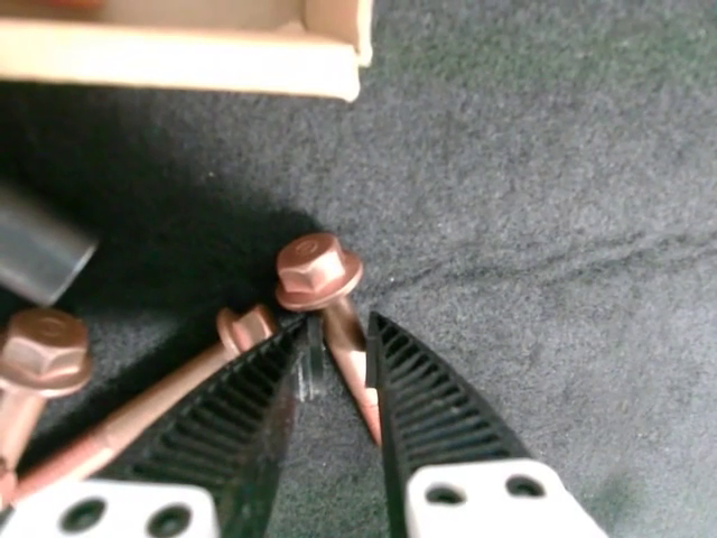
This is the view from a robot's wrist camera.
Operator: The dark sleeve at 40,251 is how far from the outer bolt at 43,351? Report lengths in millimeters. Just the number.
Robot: 20
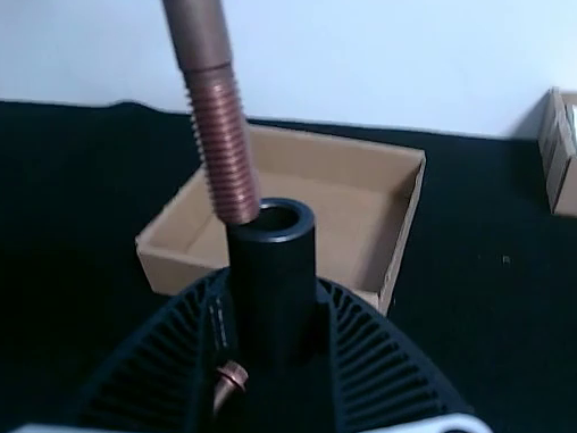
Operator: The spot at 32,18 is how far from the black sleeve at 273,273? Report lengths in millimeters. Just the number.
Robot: 496
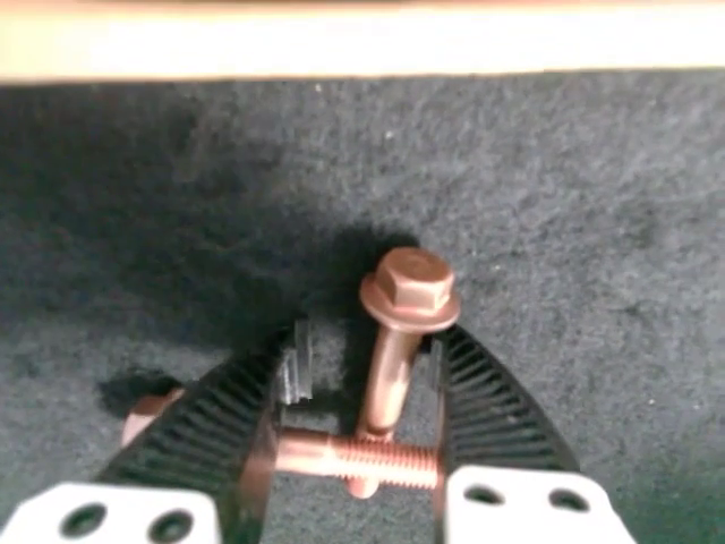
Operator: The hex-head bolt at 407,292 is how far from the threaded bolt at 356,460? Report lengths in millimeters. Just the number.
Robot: 42
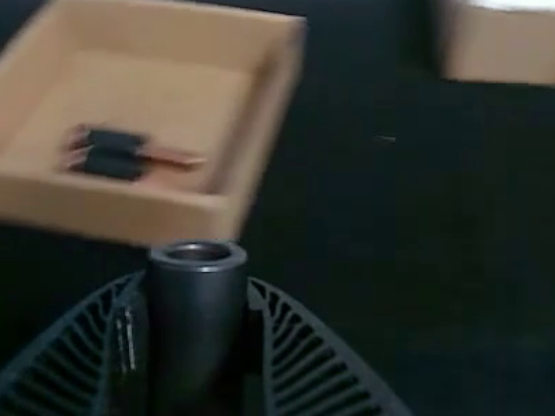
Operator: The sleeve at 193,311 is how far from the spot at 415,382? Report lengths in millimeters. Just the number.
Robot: 179
